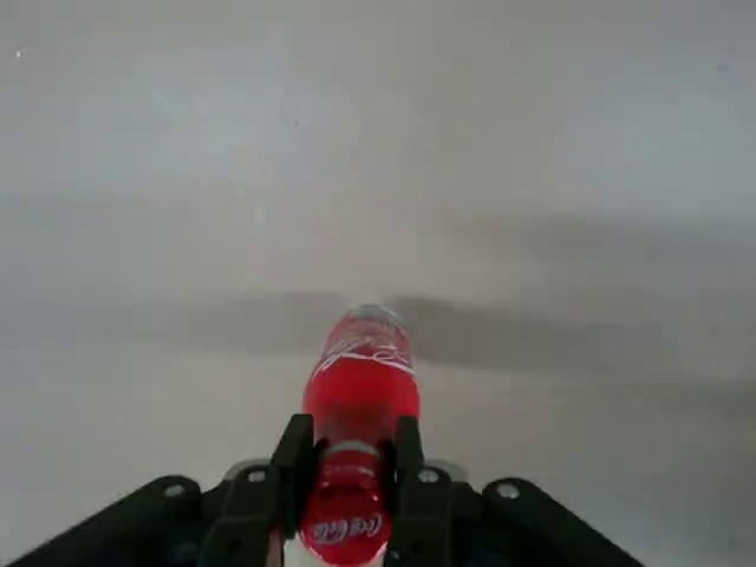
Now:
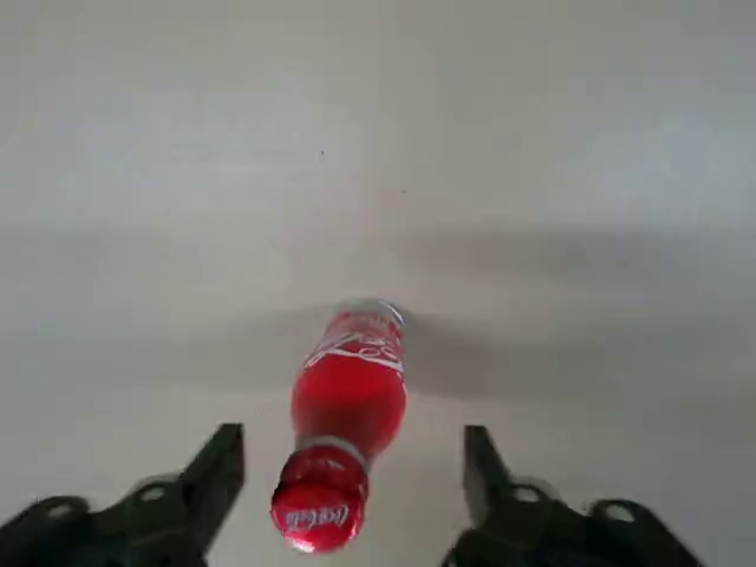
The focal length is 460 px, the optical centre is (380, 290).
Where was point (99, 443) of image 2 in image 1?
[103, 376]
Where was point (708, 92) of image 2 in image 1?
[634, 77]
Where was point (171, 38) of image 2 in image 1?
[166, 19]
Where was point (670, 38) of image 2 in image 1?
[602, 28]
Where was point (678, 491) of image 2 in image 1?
[604, 431]
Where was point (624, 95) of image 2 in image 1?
[561, 78]
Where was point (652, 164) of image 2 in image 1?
[585, 140]
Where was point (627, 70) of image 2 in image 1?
[565, 55]
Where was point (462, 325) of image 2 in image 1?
[417, 279]
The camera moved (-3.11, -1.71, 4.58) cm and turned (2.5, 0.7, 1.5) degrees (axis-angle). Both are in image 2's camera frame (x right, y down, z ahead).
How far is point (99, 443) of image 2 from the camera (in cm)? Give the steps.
In image 1: (103, 376)
Lens distortion: small
Corrected for the turn = (103, 376) rotated by (-2.5, -0.7, -1.5) degrees = (95, 405)
Parallax in y = 405 - 443 = -38 px
Pixels from centre = 405 - 290 = 115 px
Depth = (focal length * move down - pixels from centre * move ahead) / parallax = (460 * (-1.71) - 115 * 4.58) / (-38) = (-786.6 - 526.7) / (-38) = -1313.3 / (-38) = 34.6 cm
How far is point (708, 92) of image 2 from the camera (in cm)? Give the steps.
In image 1: (634, 77)
Lens distortion: small
Corrected for the turn = (634, 77) rotated by (-2.5, -0.7, -1.5) degrees = (617, 96)
Parallax in x = 617 - 708 = -91 px
Pixels from centre = 617 - 380 = 237 px
Depth = (focal length * move right - pixels from centre * move ahead) / parallax = (460 * (-3.11) - 237 * 4.58) / (-91) = (-1430.6 - 1085.46) / (-91) = -2516.06 / (-91) = 27.6 cm
